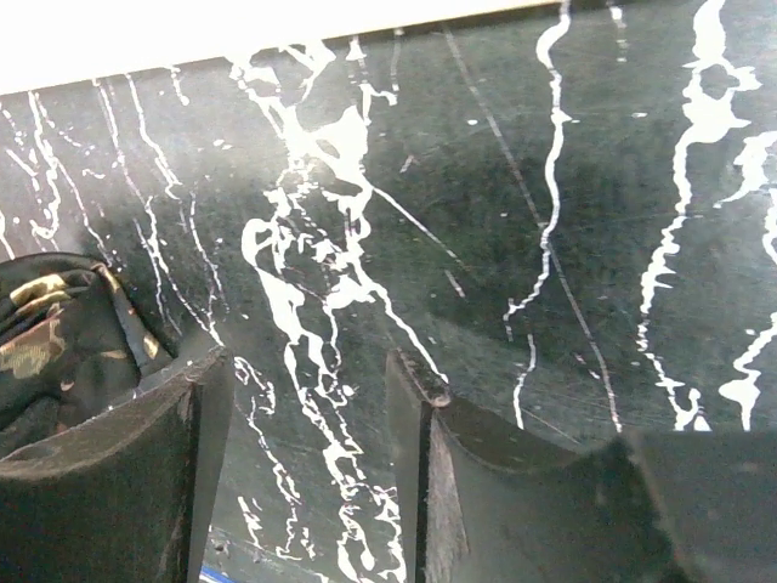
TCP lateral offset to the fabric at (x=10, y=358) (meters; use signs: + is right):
-0.12
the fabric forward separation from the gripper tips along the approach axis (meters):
0.03
